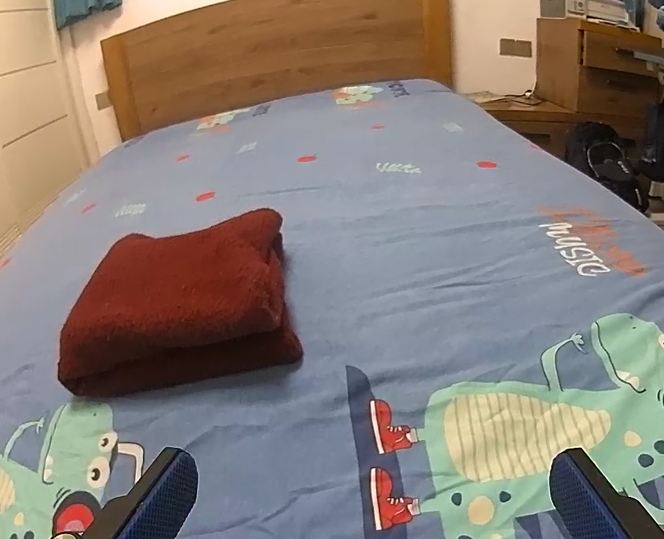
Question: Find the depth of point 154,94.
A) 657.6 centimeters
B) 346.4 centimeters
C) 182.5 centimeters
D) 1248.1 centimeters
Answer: C

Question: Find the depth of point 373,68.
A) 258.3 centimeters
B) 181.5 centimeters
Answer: B

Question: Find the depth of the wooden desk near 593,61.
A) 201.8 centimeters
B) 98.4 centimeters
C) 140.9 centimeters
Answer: C

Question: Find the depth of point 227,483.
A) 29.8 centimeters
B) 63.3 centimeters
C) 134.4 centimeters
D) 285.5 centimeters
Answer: A

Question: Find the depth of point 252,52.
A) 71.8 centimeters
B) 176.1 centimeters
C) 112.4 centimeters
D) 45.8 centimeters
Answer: B

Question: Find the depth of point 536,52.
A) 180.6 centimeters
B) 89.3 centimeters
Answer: A

